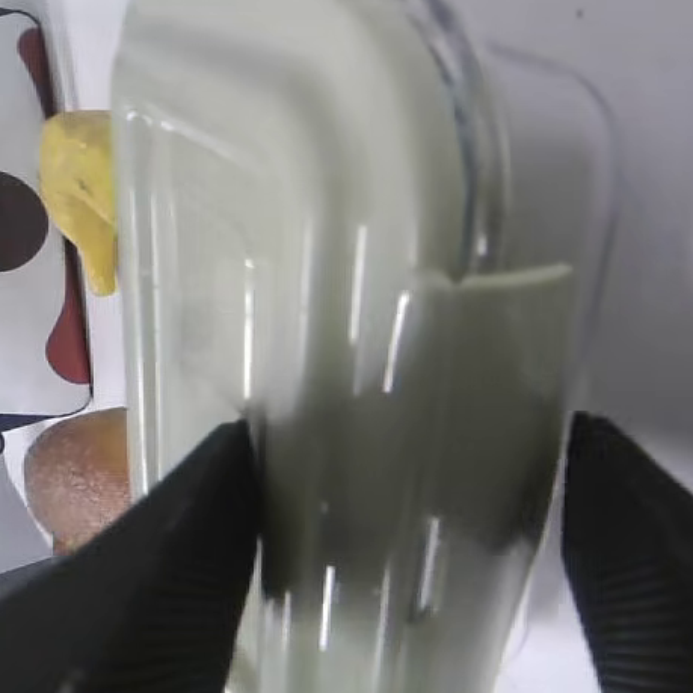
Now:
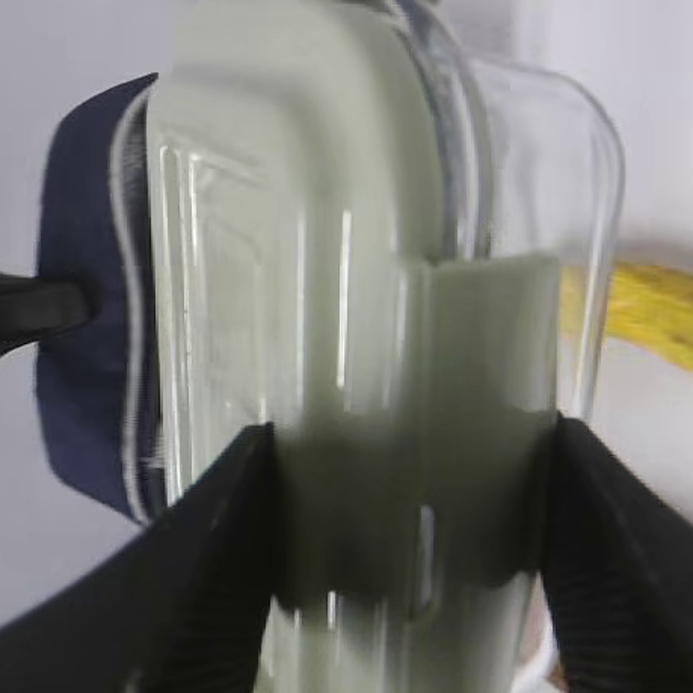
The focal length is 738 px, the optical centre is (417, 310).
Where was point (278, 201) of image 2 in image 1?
moved
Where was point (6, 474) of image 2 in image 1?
out of view
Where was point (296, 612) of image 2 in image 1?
moved
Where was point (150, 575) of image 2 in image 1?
on the gripper
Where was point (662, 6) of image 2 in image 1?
out of view
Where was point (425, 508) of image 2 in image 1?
moved
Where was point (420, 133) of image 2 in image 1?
moved
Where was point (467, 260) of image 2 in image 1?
moved
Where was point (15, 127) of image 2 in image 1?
out of view
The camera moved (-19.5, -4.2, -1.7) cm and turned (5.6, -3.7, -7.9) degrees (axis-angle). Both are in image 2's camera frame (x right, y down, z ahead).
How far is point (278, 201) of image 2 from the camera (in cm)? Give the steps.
Match in image 1: it moved, so can't triangulate
Depth by eye: about 10.4 cm
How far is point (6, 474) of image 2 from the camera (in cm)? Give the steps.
Match in image 1: out of view, so can't triangulate
Depth by eye: about 75.8 cm
